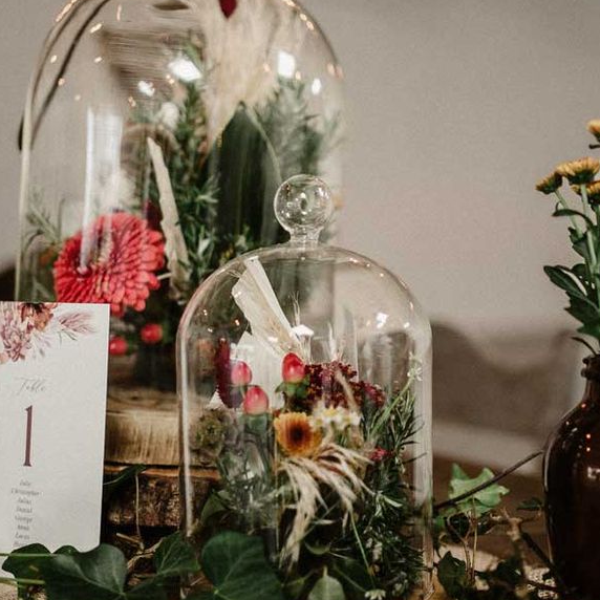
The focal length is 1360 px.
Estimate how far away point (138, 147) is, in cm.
85.9
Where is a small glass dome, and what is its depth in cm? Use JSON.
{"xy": [313, 412], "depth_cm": 66.3}
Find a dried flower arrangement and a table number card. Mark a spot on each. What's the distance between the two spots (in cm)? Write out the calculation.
Dried flower arrangement: at (188, 171), depth ≈ 84.9 cm
Table number card: at (31, 425), depth ≈ 74.5 cm
Offset in the image plane ≈ 17.2 cm
Depth offset = 84.9 − 74.5 = 10.4 cm
Straight-line distance = √(offset in the image plane² + depth offset²) = √(17.2² + 10.4²) = 20.1 cm
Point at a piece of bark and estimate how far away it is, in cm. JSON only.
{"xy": [116, 511], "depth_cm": 76.6}
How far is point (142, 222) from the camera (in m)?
0.830
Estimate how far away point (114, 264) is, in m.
0.821
